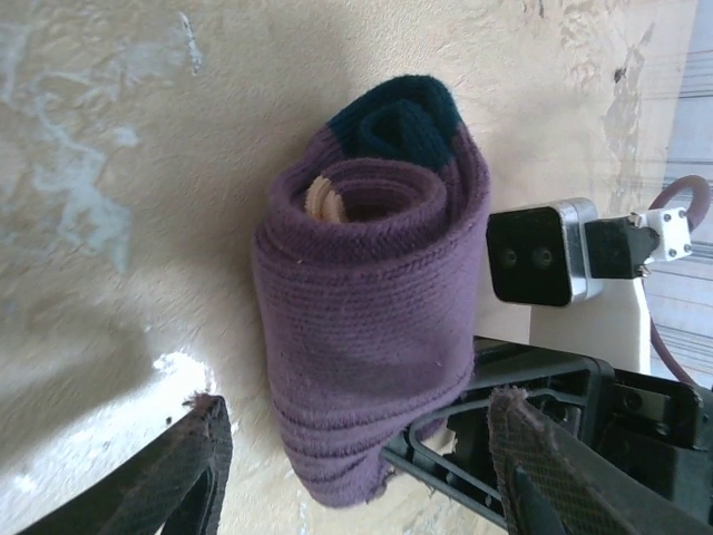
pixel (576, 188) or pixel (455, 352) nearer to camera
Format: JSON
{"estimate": "pixel (455, 352)"}
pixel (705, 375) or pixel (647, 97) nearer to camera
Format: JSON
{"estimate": "pixel (647, 97)"}
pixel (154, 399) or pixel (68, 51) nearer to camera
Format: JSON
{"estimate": "pixel (68, 51)"}
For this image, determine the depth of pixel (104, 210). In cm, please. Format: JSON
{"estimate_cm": 9.0}
